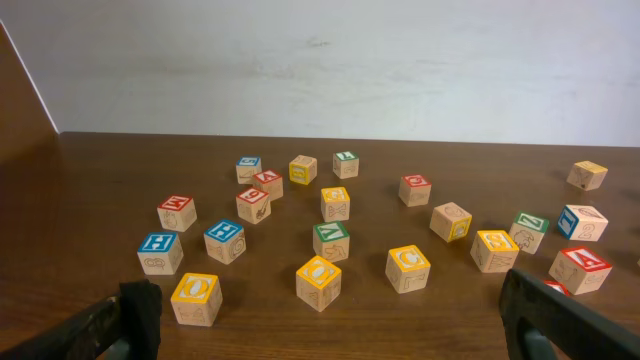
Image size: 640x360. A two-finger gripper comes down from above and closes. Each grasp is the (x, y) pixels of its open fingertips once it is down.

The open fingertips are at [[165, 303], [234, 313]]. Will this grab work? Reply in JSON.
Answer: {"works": true}

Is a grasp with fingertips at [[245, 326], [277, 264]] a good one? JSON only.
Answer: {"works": false, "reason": "misses"}

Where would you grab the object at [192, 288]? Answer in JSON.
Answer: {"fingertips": [[171, 304], [230, 308]]}

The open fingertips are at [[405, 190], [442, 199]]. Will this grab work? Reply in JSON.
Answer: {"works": false, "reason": "finger_hits_object"}

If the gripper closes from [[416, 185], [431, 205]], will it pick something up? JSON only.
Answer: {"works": true}

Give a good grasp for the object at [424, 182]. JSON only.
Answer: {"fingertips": [[391, 191], [436, 199]]}

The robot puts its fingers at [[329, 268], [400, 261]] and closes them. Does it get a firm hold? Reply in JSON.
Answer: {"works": false, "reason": "finger_hits_object"}

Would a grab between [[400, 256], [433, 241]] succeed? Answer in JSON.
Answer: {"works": false, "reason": "finger_hits_object"}

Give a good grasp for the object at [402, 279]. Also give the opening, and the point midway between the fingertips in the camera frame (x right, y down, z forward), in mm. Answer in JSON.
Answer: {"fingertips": [[386, 252], [415, 304]], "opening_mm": 69, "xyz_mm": [77, 94, 317]}

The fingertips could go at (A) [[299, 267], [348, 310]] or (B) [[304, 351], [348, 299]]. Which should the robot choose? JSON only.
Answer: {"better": "A", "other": "slips"}

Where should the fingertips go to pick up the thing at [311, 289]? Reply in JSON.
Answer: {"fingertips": [[276, 281], [362, 298]]}

